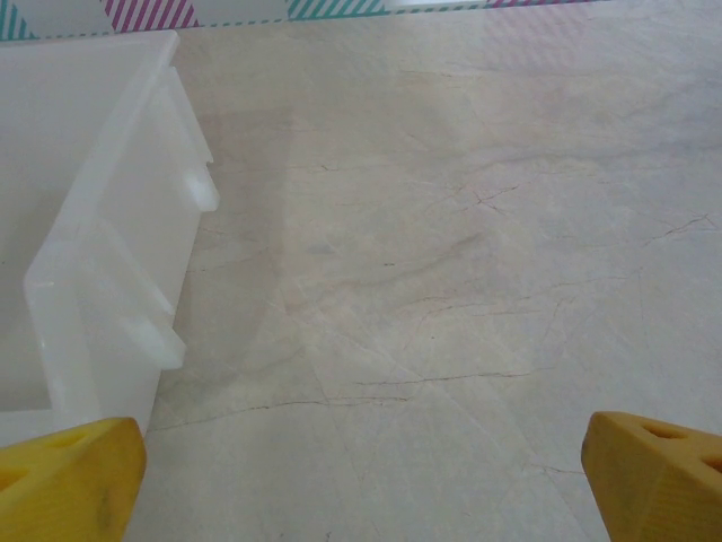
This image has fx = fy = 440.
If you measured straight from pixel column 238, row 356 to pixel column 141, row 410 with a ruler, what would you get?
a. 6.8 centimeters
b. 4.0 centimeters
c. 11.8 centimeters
b. 4.0 centimeters
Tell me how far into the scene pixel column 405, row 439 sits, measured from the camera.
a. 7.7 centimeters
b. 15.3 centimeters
b. 15.3 centimeters
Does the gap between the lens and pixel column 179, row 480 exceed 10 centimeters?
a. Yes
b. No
a. Yes
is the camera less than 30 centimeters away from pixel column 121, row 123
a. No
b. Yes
b. Yes
